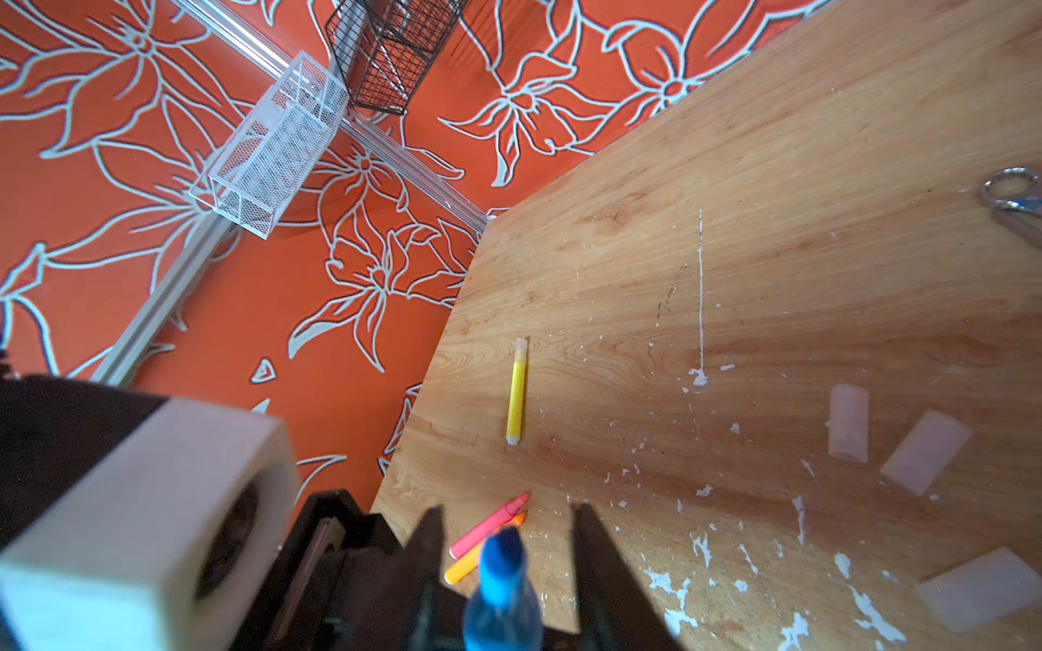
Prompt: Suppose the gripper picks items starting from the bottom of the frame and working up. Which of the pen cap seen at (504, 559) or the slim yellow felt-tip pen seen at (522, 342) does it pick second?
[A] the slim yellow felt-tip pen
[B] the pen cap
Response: A

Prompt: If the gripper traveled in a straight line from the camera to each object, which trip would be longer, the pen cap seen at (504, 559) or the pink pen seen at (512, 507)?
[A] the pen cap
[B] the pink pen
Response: B

